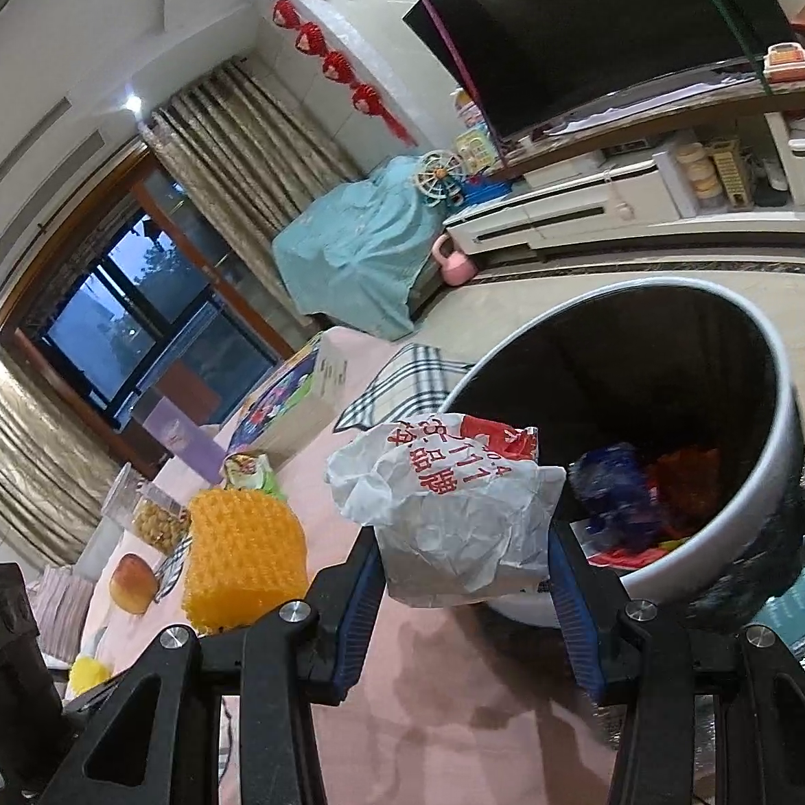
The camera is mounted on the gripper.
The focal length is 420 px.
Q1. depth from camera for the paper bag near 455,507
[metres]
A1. 0.10

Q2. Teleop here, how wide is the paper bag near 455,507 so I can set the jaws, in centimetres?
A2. 5

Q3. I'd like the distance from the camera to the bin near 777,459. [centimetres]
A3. 11

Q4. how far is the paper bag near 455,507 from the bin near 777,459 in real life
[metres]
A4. 0.11

